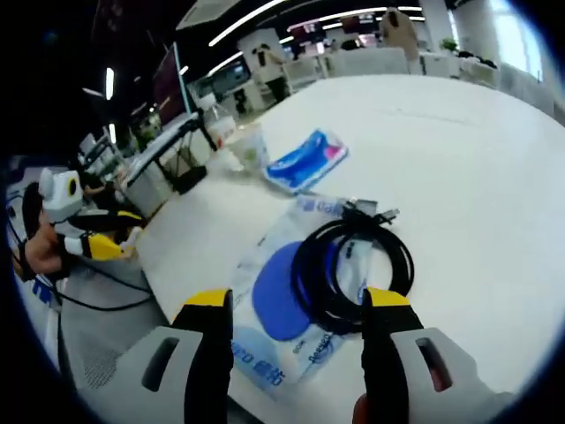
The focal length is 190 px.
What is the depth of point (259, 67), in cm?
257.1
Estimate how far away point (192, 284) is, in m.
0.217
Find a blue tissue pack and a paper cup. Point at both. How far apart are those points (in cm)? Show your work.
Blue tissue pack: at (298, 170), depth ≈ 28.9 cm
Paper cup: at (245, 143), depth ≈ 30.3 cm
Gap across the image ≈ 10.4 cm
Depth gap = 30.3 − 28.9 = 1.4 cm
Total distance = √(gap across the image² + depth gap²) = √(10.4² + 1.4²) = 10.5 cm
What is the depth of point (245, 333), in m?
0.144
